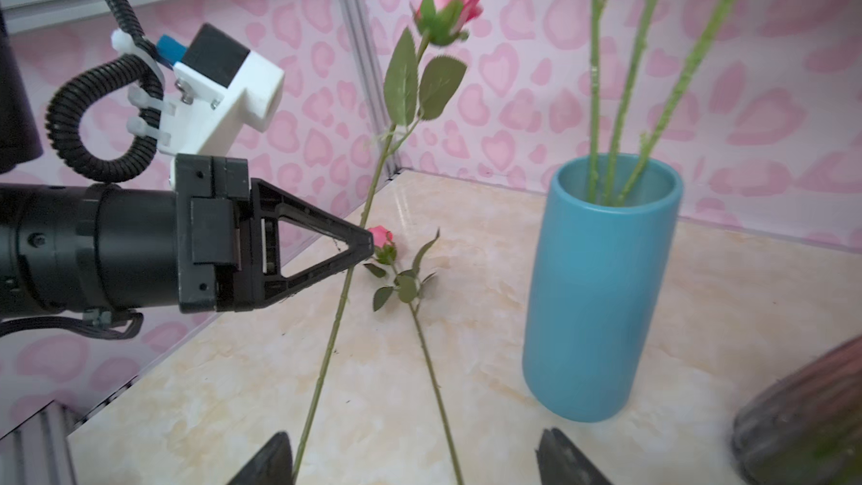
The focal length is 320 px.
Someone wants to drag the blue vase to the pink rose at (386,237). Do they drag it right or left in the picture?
left

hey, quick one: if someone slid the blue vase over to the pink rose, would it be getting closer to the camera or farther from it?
farther

